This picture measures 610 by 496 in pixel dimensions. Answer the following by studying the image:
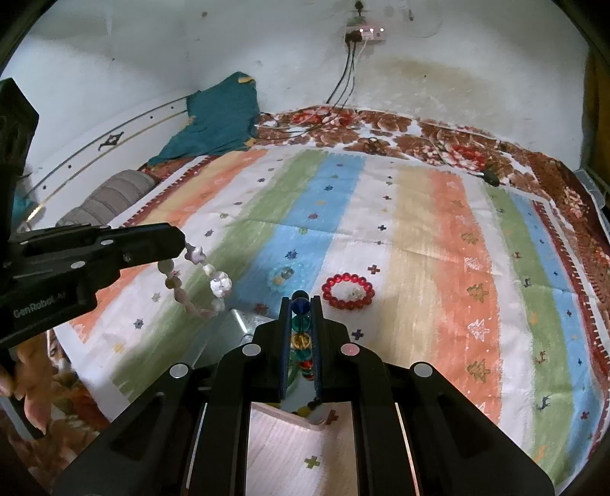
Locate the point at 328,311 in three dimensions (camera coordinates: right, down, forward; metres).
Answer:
(0.033, 0.087, 0.319)

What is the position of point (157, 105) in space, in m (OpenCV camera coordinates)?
(-0.750, -0.733, 0.854)

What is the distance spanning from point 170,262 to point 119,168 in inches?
41.25

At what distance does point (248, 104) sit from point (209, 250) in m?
0.877

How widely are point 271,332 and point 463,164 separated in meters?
0.842

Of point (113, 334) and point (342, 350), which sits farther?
point (113, 334)

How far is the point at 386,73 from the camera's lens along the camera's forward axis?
71.4 centimetres

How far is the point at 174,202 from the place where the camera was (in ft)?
1.911

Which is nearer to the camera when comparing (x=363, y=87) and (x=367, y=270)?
(x=367, y=270)

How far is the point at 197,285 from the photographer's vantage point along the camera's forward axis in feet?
1.184

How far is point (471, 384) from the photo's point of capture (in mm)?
207

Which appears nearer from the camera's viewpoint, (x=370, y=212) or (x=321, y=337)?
(x=321, y=337)

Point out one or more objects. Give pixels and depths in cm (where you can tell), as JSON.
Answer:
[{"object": "red bead bracelet", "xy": [348, 290]}, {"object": "light blue bracelet", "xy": [281, 276]}, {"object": "pale shell-bead bracelet", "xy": [207, 281]}, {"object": "grey pillow", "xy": [110, 198], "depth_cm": 55.3}]

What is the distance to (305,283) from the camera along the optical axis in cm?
35.8

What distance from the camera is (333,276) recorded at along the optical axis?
36.2 centimetres

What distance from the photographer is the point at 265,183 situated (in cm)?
59.7

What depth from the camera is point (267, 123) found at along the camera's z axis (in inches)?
37.07

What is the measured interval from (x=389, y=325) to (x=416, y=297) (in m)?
0.067
